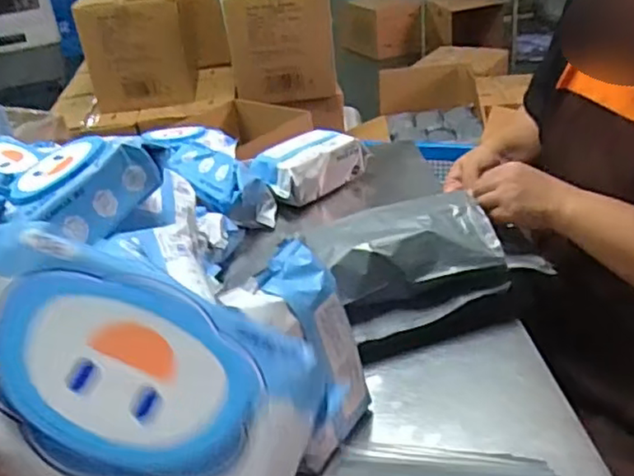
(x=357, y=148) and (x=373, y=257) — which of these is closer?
(x=373, y=257)

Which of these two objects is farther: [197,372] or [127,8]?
[127,8]

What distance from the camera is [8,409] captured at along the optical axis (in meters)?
0.27

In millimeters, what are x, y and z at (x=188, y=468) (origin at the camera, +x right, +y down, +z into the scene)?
(-54, 97, 271)

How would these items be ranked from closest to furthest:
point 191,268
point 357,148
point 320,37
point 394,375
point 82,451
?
point 82,451 < point 191,268 < point 394,375 < point 357,148 < point 320,37

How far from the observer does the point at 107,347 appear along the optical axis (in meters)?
0.28

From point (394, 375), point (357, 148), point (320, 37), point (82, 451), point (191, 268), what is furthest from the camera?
point (320, 37)

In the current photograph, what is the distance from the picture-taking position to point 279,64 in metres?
1.96

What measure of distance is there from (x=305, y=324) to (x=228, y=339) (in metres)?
0.23

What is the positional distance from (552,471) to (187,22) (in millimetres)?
1881

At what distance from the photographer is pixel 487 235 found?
0.72 meters

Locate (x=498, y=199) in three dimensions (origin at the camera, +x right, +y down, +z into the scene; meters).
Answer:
(0.211, -0.045, 0.745)

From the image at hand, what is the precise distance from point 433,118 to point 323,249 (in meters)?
1.56

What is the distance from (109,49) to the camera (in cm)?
199.0

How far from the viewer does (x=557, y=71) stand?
0.84 meters

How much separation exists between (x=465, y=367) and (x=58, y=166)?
463 mm

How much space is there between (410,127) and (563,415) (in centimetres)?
163.4

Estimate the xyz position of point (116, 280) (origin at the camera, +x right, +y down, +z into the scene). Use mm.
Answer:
(-93, 20, 298)

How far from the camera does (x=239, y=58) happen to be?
1.98m

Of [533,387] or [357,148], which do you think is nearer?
[533,387]

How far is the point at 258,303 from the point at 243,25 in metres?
1.55

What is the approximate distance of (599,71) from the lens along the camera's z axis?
2.522ft

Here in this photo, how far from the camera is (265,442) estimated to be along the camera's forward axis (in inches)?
11.22
